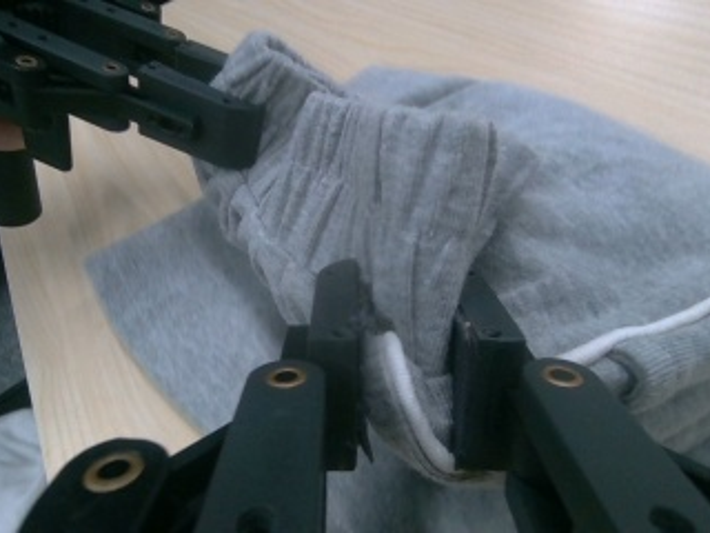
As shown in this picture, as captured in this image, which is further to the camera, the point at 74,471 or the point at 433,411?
the point at 433,411

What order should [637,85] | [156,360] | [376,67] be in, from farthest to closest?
[376,67] → [637,85] → [156,360]

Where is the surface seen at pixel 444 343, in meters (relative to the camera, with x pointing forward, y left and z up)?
(0.090, -0.017, -0.014)

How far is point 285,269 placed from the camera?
0.139 m

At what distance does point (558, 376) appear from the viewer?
0.243 ft

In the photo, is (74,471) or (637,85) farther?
(637,85)

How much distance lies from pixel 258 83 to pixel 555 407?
0.133m

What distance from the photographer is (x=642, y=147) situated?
0.197 metres

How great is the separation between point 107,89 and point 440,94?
0.160 meters

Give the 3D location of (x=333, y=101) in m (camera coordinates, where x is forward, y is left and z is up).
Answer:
(0.149, 0.007, 0.051)

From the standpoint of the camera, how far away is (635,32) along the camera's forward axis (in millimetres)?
257

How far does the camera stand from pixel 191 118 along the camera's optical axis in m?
0.150

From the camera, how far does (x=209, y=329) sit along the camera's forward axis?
0.197 m

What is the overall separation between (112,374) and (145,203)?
10.3cm

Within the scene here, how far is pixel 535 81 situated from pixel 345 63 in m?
0.118

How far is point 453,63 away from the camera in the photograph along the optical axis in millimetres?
277

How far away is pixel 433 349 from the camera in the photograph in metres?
0.090

